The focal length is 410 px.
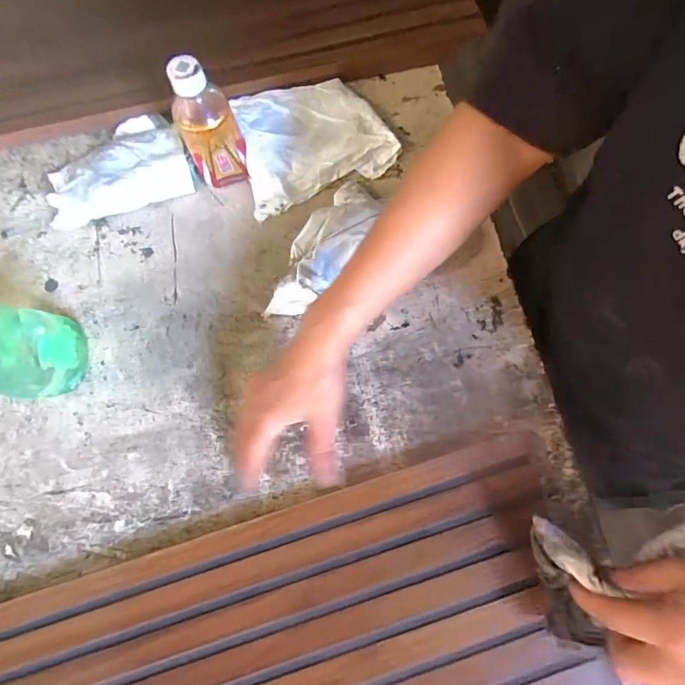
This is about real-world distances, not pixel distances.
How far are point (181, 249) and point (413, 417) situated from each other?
0.315 metres

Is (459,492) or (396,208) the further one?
(459,492)

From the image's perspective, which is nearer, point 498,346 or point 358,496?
point 358,496

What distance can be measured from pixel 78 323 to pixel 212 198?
20.4 cm

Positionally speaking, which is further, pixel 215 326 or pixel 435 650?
pixel 215 326

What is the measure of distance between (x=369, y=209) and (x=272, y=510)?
0.319 meters

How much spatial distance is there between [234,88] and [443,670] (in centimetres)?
64.0

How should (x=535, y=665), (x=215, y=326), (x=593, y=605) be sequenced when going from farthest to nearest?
1. (x=215, y=326)
2. (x=535, y=665)
3. (x=593, y=605)

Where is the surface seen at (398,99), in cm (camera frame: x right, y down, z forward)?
(7.2, -31.0, 51.9)

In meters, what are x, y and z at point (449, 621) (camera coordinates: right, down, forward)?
(0.091, 0.237, 0.345)

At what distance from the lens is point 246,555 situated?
0.364 m

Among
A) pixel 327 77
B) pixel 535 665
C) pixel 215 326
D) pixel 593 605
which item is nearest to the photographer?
pixel 593 605

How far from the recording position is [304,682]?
33.8 cm

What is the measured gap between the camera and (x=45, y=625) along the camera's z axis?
0.355 metres

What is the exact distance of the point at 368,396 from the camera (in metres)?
0.414

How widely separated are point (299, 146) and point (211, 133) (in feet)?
0.351

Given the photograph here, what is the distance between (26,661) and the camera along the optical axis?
0.349m

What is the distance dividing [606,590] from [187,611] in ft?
1.111

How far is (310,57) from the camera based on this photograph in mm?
499

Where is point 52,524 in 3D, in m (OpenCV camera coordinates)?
(-0.280, 0.176, 0.392)

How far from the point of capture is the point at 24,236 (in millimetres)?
479

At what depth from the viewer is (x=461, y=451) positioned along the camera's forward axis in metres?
0.394

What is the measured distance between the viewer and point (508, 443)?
39.6 centimetres
